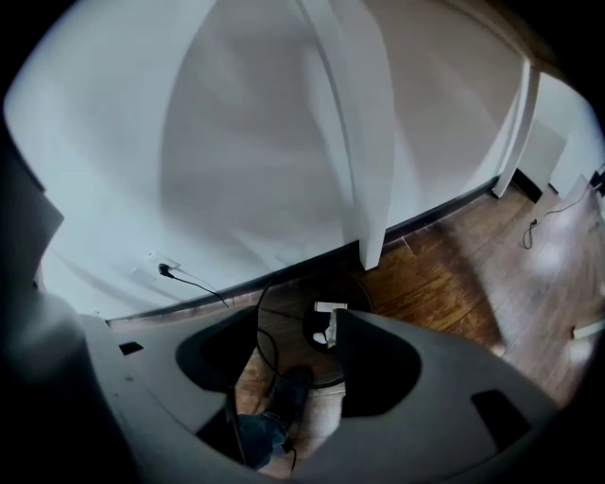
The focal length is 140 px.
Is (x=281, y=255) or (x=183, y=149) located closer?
(x=183, y=149)

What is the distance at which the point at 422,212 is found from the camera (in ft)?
1.371

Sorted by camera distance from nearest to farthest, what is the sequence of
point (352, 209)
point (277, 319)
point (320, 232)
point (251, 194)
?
point (251, 194) → point (352, 209) → point (320, 232) → point (277, 319)

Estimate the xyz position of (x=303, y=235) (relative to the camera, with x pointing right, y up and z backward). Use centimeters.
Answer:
(1.0, 1.0, -39.0)

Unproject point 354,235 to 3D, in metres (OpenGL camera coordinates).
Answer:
(0.175, 0.012, -0.440)

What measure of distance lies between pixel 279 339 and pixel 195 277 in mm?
386

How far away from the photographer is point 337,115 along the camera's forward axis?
17.9 cm

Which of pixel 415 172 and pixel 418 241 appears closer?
pixel 415 172

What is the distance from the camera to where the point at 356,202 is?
1.008 ft

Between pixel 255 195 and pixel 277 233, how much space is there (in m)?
0.122

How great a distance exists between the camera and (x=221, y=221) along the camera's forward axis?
0.972ft

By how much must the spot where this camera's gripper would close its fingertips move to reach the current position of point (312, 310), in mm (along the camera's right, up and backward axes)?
(49, -193, -354)

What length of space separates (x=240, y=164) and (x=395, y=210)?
42.7 centimetres

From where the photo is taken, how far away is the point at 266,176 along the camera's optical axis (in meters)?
0.241

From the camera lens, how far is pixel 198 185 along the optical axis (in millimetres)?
221

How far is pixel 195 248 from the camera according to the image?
13.35 inches

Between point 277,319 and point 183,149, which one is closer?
point 183,149

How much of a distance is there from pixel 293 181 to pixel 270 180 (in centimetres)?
4.3

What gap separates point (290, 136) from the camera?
0.641 ft

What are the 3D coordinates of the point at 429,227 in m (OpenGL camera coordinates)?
(0.540, 0.051, -0.473)

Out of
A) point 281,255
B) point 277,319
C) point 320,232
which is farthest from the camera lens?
point 277,319

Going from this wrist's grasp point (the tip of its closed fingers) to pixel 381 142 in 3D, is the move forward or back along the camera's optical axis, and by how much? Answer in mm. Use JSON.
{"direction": "forward", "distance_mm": 44}

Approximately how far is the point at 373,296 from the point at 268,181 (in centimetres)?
47.6

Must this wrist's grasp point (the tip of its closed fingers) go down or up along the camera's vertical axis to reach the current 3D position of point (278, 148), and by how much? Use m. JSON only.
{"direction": "up", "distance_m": 0.201}

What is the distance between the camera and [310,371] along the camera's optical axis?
1.211 feet

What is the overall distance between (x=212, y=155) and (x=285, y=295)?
0.512m

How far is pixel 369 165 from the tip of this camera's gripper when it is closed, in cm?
20.8
